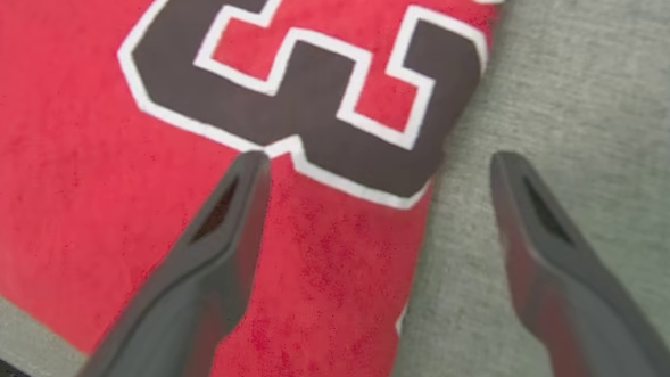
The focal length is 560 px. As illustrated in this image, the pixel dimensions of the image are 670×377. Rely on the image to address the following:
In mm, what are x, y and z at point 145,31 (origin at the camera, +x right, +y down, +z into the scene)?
(-46, -38, 134)

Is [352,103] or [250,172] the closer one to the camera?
[250,172]

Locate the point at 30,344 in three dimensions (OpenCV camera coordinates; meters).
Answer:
(-0.107, 0.054, 0.206)

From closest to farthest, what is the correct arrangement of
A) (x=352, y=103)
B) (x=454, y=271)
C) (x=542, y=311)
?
(x=542, y=311), (x=352, y=103), (x=454, y=271)

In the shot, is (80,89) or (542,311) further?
(80,89)

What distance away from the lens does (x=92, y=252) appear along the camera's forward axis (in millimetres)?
140

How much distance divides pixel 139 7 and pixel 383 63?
0.064 metres

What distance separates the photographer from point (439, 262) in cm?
14.4

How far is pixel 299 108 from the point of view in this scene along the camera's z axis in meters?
0.123

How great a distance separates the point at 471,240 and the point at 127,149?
0.284 ft

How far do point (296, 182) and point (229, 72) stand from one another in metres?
0.030

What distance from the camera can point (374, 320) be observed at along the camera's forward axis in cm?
13.6

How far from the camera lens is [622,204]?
0.416 ft

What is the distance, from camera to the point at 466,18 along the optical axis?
0.397 feet

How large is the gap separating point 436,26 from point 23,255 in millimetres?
117

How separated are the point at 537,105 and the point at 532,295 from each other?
6.3 cm

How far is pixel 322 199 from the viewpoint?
126 mm

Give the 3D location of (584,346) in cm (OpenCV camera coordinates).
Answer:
(3.2, 2.0, 7.2)

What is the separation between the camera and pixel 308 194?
0.414 feet

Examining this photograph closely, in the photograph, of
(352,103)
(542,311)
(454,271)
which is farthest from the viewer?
(454,271)

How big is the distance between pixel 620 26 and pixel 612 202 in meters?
0.041

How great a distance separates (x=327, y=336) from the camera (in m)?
0.137

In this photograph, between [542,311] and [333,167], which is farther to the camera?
[333,167]
